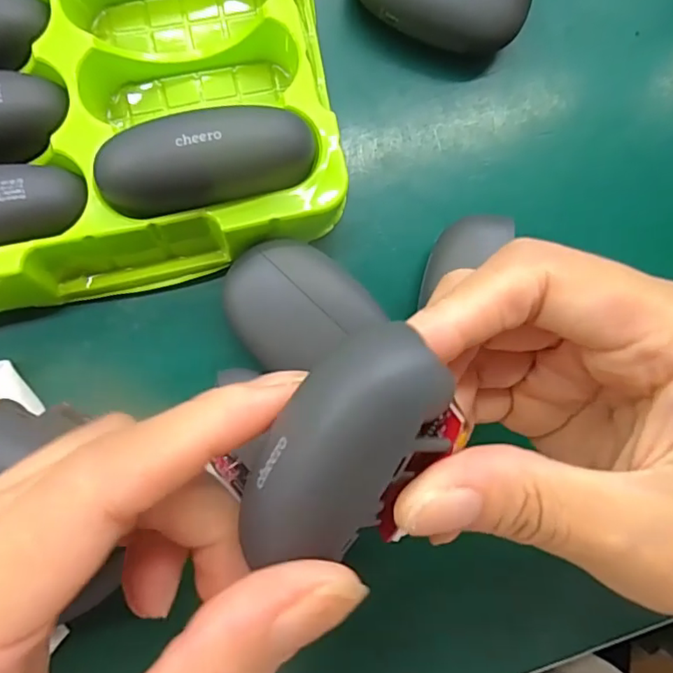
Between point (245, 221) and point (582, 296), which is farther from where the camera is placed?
point (245, 221)

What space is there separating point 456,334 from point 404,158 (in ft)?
0.385

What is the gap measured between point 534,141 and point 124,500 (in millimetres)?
198

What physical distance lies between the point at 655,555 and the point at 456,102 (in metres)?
0.175

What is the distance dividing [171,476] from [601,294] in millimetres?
95

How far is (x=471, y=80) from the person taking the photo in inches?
8.45

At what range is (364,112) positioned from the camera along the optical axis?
209 mm

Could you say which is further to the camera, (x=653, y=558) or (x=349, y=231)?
(x=349, y=231)

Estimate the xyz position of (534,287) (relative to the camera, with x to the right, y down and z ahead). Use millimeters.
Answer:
(42, -11, 113)

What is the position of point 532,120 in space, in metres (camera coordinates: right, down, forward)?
(0.080, -0.088, 0.215)

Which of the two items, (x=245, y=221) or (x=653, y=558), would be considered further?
(x=245, y=221)

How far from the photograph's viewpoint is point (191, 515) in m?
0.124

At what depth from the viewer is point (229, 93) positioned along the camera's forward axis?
19.9cm

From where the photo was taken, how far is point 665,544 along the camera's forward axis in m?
0.109

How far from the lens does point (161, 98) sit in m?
0.197

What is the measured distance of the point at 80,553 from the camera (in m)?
0.095

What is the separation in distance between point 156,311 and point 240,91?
0.088 m

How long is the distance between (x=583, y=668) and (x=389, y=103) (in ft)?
1.220

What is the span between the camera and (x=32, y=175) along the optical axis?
167mm

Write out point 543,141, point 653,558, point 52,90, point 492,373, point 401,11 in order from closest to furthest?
point 653,558
point 492,373
point 52,90
point 401,11
point 543,141

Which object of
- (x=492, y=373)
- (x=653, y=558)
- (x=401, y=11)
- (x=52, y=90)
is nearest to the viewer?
(x=653, y=558)

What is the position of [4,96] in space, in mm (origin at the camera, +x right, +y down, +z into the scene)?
(-102, -74, 165)

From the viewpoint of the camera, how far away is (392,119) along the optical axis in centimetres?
21.0
